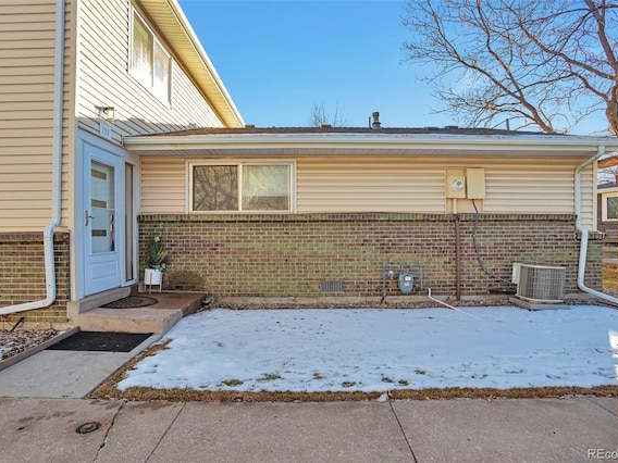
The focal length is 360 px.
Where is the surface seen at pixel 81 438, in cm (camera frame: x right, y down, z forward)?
(-145, 132, 227)

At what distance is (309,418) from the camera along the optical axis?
2475 millimetres

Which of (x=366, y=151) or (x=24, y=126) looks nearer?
(x=24, y=126)

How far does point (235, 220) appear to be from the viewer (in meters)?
6.02

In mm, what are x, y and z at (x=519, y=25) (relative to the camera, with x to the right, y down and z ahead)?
(5821, -5704, 9833)

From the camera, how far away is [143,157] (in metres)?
6.05

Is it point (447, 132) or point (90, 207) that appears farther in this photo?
point (447, 132)

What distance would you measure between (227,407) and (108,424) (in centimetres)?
79

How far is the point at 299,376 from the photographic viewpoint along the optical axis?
3.15 m

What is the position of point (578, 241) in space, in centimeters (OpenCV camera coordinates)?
(467, 18, 617)

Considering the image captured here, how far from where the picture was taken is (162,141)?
5487 millimetres

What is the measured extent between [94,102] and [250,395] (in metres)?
4.37

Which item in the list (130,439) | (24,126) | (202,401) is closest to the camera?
(130,439)

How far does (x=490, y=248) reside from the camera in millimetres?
6167

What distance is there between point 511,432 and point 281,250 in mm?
4262

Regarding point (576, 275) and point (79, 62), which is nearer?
point (79, 62)

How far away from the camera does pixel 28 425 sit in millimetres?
2422

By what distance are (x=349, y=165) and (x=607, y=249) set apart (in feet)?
56.0

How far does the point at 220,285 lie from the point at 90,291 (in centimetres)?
191

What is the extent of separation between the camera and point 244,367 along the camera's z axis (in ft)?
11.0

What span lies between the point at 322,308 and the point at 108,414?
3.61 meters

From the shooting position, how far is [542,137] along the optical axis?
5785 mm

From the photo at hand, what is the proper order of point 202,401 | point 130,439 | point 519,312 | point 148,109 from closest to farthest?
point 130,439 → point 202,401 → point 519,312 → point 148,109
